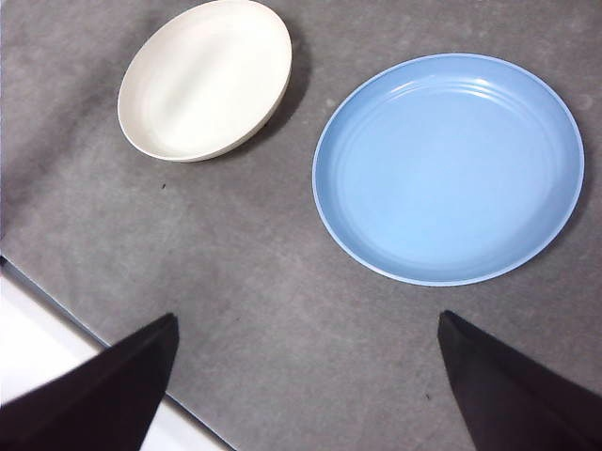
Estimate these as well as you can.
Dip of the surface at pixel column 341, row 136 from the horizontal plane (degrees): 41 deg
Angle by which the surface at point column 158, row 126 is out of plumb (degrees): 75 deg
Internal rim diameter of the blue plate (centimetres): 19.1 cm
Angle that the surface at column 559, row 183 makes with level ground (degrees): 38 deg
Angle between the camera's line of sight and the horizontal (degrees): 62 deg
